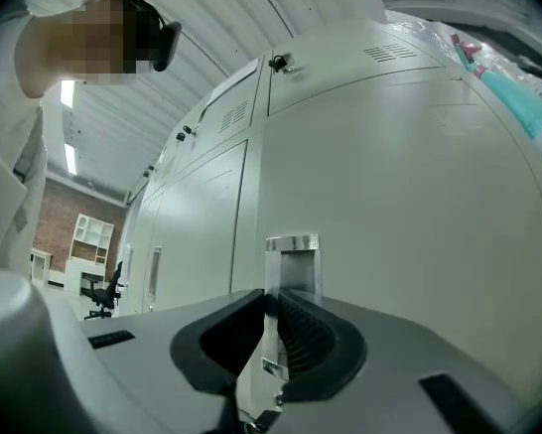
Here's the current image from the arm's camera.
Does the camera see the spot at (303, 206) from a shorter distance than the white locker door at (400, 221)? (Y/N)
N
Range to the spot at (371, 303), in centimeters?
It's about 7.5 centimeters away.
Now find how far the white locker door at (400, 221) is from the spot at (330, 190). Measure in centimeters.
About 5.6 centimeters, straight-line.
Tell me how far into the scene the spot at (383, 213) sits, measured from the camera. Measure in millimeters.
That's 88 millimeters.
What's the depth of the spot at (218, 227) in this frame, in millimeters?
Roughly 172 millimeters from the viewpoint.
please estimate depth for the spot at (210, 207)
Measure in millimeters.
Roughly 194 millimeters from the viewpoint.
